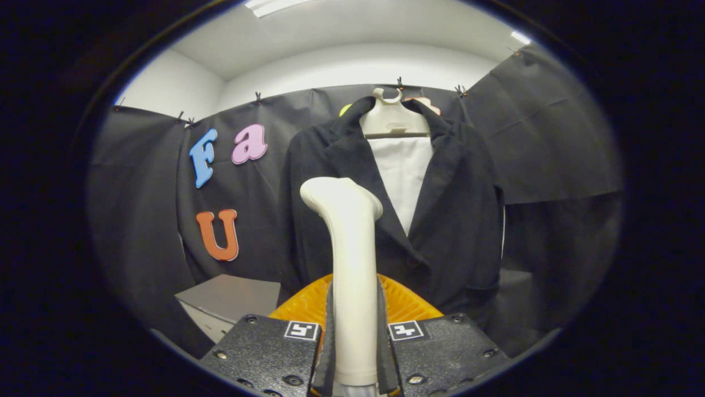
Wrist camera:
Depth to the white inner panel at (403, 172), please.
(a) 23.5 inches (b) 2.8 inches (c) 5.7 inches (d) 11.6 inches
(d) 11.6 inches

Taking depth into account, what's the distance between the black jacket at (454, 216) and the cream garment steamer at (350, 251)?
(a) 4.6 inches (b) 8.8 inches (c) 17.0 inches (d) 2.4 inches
(b) 8.8 inches

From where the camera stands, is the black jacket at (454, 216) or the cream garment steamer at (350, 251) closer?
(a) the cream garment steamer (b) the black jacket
(a) the cream garment steamer

